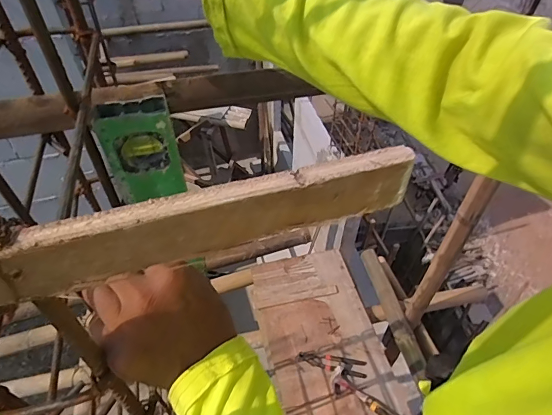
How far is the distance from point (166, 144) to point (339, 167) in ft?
0.611

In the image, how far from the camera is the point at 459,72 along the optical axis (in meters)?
0.268

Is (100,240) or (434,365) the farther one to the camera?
(434,365)

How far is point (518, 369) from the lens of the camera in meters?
0.261

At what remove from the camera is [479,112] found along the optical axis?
0.822 feet

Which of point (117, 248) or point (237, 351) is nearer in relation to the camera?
point (117, 248)

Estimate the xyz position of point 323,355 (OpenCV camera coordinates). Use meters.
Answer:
(0.169, 0.524, 1.361)

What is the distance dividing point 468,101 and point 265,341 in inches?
51.41

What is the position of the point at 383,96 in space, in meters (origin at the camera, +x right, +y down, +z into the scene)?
(0.080, -0.082, 0.283)

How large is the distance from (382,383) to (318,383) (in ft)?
0.737

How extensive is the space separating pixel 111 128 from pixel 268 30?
144 millimetres

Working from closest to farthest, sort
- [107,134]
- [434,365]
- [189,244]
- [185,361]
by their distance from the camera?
1. [189,244]
2. [185,361]
3. [107,134]
4. [434,365]

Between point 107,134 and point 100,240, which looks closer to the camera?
point 100,240

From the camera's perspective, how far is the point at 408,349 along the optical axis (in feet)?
4.616

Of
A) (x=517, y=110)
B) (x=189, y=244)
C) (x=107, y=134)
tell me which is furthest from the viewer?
(x=107, y=134)

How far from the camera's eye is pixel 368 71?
0.922ft

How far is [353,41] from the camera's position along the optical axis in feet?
0.912

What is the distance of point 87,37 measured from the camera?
1.289 feet

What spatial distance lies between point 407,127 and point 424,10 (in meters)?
0.081

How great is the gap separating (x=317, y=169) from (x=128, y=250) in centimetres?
9.4

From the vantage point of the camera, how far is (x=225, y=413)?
26.0cm

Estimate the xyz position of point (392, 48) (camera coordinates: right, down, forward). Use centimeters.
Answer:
(8.3, -11.3, 27.3)

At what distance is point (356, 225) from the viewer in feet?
7.877
